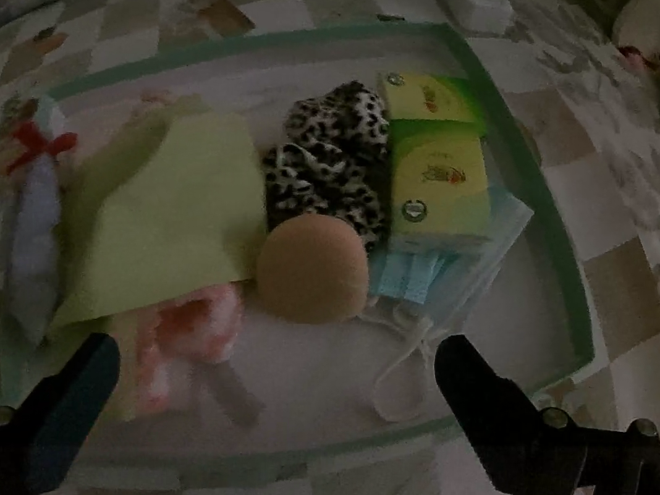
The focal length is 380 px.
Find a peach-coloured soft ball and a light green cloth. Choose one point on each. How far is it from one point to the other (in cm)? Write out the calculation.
Peach-coloured soft ball: at (313, 275), depth ≈ 16.6 cm
Light green cloth: at (162, 217), depth ≈ 15.8 cm
Gap across the image ≈ 7.0 cm
Depth gap = 16.6 - 15.8 = 0.8 cm
Straight-line distance = √(gap across the image² + depth gap²) = √(7.0² + 0.8²) = 7.0 cm
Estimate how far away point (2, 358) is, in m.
0.157
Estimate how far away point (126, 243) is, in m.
0.148
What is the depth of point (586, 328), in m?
0.144
